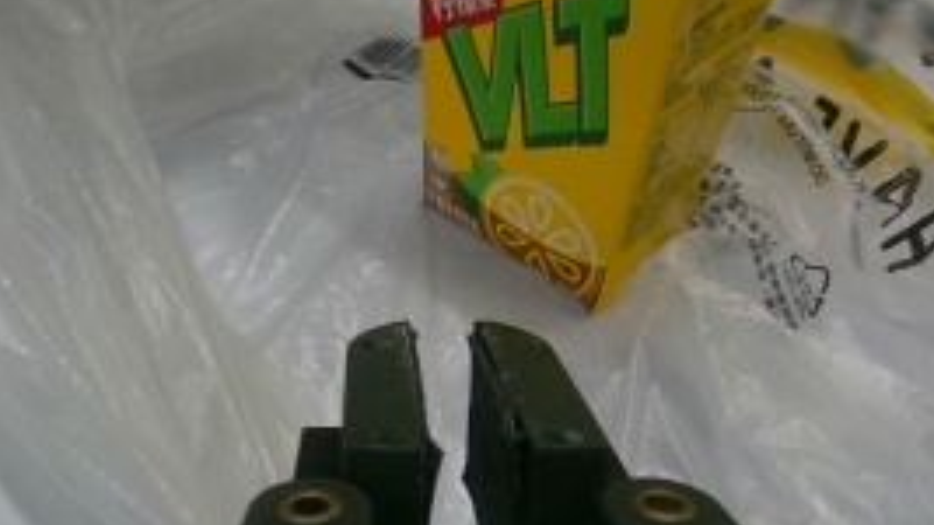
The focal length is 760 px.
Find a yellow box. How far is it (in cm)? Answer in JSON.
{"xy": [585, 36], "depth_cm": 14.5}
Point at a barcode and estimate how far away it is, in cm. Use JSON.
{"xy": [386, 57], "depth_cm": 26.4}
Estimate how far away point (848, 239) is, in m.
0.183
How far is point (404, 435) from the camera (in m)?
0.080
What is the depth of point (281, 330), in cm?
19.8
